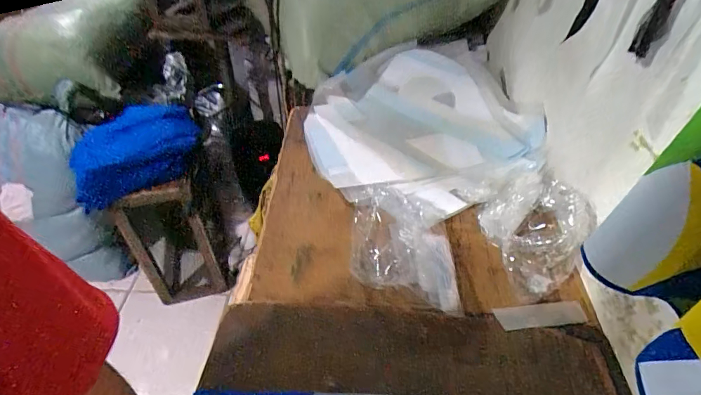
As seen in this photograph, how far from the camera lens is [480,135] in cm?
101.1

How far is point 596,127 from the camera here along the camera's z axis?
2.437ft

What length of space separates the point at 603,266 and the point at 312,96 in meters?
0.833

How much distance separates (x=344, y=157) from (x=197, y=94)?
127.2 centimetres

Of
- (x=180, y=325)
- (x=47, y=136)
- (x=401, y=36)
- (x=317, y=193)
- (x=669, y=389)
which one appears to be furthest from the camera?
(x=180, y=325)

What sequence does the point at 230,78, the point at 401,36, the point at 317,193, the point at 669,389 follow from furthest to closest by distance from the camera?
the point at 230,78 → the point at 401,36 → the point at 317,193 → the point at 669,389

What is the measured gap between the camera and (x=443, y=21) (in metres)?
1.165

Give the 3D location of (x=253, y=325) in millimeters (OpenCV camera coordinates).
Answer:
(-161, 211, 656)

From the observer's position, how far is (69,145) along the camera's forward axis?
4.185 ft

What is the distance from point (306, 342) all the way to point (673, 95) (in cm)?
65.6

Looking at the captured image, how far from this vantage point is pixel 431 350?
2.081 feet

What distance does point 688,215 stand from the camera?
0.346 metres

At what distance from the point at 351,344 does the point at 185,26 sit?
51.89 inches

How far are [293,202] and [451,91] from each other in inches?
23.14

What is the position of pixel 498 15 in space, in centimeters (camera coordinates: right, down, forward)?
(50.0, -61.4, 134.0)

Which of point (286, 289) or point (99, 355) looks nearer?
point (99, 355)

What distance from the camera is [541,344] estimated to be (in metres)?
0.642

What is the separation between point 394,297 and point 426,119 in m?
0.664

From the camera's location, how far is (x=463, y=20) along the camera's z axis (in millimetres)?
1242

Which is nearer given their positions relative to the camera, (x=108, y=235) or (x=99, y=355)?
(x=99, y=355)

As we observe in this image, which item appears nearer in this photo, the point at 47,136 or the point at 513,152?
the point at 513,152

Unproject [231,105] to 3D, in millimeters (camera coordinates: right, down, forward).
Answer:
(-550, -427, 1831)

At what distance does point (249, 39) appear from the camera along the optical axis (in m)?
1.402
